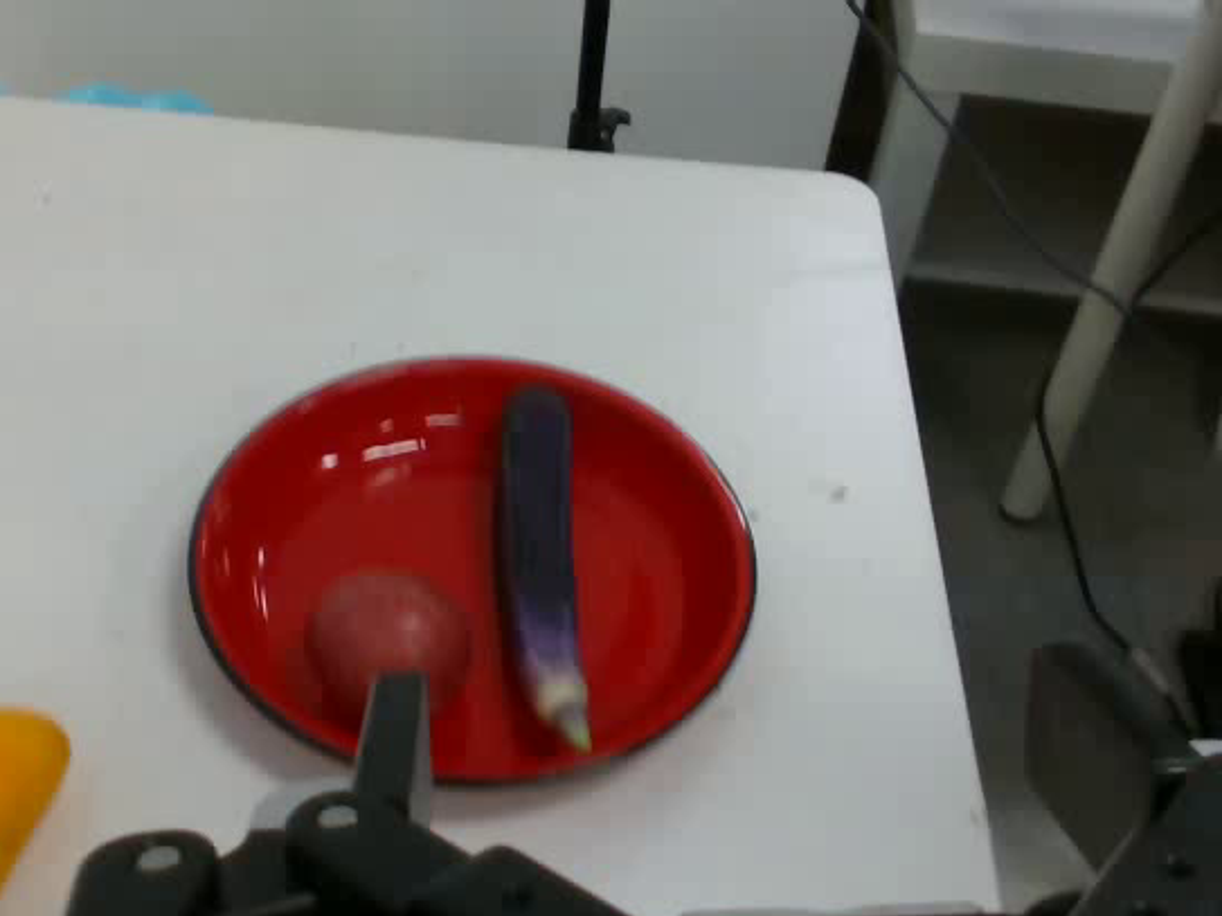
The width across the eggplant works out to 0.03 meters.
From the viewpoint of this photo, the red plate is 0.63 meters away.
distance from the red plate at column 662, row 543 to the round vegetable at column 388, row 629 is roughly 0.16 meters
